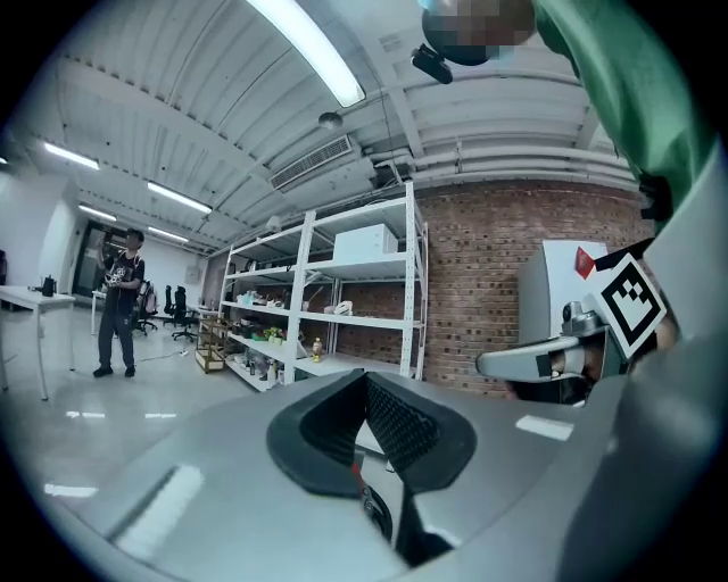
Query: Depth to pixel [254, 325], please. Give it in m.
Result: Its depth is about 2.30 metres.
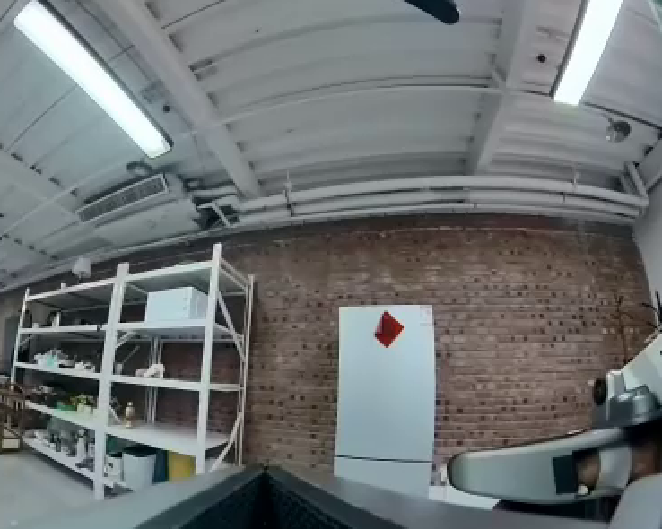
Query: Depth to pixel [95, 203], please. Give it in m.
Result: Its depth is about 2.10 metres.
